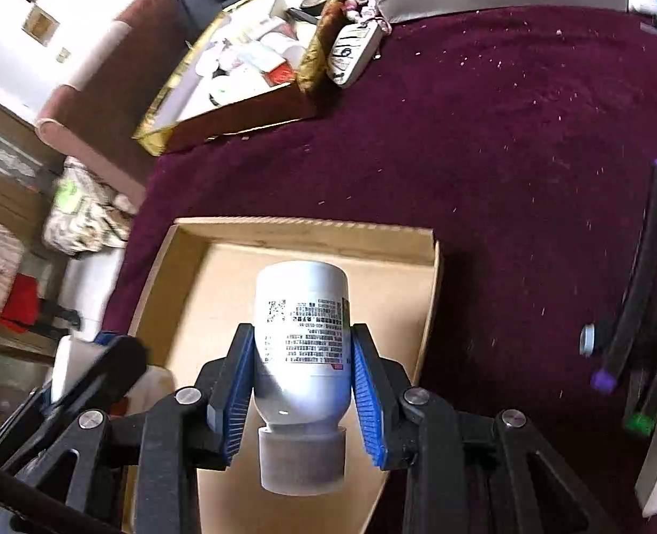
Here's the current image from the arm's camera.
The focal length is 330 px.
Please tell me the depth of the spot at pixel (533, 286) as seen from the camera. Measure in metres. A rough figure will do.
0.15 m

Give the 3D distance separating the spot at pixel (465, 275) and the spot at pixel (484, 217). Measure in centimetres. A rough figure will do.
4 cm

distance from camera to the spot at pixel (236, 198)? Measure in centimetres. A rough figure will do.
27 cm

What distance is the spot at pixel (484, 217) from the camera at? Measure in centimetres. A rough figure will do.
18 cm

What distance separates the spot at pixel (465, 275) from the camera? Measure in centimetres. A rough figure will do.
17 cm

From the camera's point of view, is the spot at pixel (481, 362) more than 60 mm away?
yes

